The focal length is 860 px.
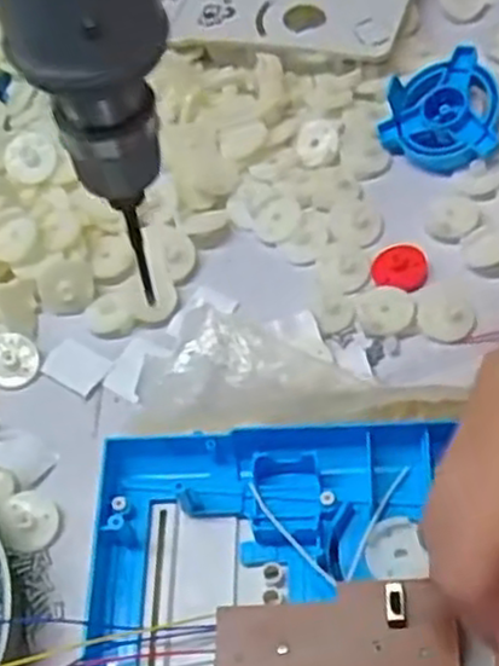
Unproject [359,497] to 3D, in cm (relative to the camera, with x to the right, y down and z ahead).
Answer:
(3.7, 5.5, 28.1)

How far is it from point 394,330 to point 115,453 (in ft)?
0.431

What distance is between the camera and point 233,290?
385 mm

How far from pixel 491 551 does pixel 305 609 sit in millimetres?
71

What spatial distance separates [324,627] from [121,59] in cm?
16.3

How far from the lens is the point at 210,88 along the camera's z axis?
0.452 metres

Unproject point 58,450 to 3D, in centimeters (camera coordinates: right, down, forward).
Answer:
(-7.6, 4.8, 34.6)

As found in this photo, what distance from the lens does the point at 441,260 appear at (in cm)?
38.2

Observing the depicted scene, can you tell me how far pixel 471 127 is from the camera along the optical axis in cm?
40.1

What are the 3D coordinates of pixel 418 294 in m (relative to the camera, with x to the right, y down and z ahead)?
(0.071, -0.015, 0.366)

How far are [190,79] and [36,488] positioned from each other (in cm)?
22.1

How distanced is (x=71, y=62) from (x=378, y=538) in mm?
167

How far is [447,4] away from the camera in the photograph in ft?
1.539

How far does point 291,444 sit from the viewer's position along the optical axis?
0.289 meters

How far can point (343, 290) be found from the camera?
37.7 centimetres

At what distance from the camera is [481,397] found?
0.756 ft

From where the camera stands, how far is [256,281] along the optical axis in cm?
38.7
